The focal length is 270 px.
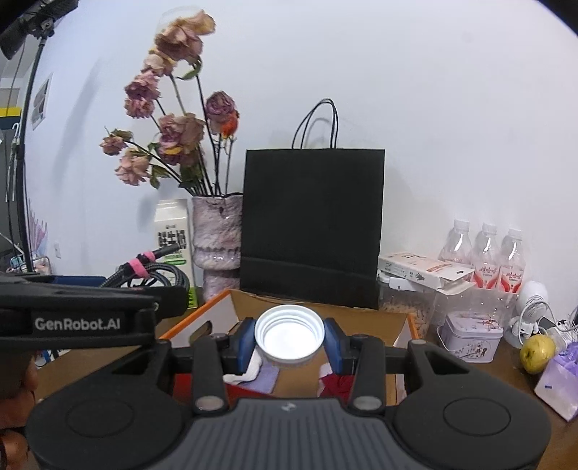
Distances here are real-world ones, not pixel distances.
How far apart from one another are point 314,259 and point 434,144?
0.324 meters

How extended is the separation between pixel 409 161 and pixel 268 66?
37.6 cm

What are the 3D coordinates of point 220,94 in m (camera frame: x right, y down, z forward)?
(-0.114, -0.273, 0.371)

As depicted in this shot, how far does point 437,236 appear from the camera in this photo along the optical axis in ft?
1.547

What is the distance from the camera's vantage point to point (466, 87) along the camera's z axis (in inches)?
14.18

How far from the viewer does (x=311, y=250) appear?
455mm

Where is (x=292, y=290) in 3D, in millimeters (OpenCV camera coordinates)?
(5, 54, 483)

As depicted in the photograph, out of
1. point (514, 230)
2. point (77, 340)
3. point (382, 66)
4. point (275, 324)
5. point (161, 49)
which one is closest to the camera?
point (77, 340)

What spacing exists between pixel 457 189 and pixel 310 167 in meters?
0.290

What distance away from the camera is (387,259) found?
43.5 cm

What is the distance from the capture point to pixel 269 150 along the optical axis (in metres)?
0.447

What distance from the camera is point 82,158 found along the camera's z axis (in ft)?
2.731

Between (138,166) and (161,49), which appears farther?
(138,166)

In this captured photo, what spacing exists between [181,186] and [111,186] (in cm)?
51.8

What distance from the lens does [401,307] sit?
1.413 ft

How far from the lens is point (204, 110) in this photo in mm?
375

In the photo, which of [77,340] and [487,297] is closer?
[77,340]

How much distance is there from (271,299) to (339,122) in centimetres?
37.2

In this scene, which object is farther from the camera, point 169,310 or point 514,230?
point 514,230

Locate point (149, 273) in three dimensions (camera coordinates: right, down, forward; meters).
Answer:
(-0.119, 0.010, 0.206)

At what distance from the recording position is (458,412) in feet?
0.150

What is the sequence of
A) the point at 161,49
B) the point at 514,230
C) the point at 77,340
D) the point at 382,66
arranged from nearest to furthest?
1. the point at 77,340
2. the point at 161,49
3. the point at 514,230
4. the point at 382,66

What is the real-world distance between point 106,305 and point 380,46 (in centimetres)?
61.2
